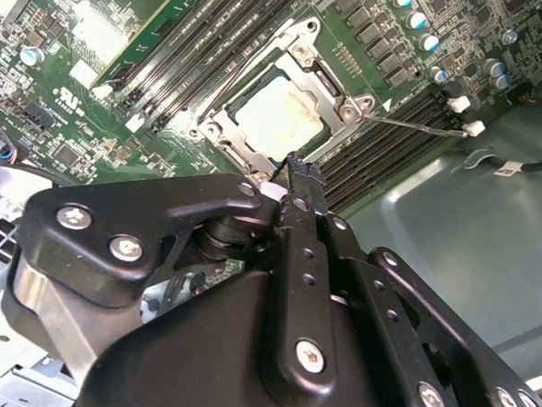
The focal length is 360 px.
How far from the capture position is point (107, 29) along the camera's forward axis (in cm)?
19.4

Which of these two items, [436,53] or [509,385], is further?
[436,53]

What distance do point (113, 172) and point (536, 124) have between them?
0.261 meters

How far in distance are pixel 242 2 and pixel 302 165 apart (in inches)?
3.80

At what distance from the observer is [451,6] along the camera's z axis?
19.1 centimetres

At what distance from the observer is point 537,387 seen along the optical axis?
0.123 m

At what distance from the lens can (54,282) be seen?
6.7cm

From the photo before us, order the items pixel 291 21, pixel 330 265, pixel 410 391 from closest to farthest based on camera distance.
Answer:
pixel 410 391
pixel 330 265
pixel 291 21

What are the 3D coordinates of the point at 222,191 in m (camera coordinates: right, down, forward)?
(-0.014, -0.004, 0.105)

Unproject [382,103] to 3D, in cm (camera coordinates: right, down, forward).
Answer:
(6.8, -6.1, 21.9)

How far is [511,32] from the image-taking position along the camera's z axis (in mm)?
196

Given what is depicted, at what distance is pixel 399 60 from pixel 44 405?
1.050 feet

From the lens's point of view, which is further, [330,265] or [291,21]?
[291,21]

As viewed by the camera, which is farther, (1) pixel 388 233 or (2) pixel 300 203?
(1) pixel 388 233

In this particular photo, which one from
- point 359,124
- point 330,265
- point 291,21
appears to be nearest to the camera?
point 330,265

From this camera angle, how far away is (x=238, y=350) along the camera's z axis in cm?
6.6

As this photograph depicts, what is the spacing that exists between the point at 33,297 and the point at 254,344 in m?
0.044

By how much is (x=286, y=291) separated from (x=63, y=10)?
7.91 inches

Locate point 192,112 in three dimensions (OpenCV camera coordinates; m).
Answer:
(-0.048, -0.055, 0.219)

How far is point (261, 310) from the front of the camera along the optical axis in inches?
3.01

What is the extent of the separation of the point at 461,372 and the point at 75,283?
90mm

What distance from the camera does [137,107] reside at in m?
0.211

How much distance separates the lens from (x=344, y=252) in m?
0.109
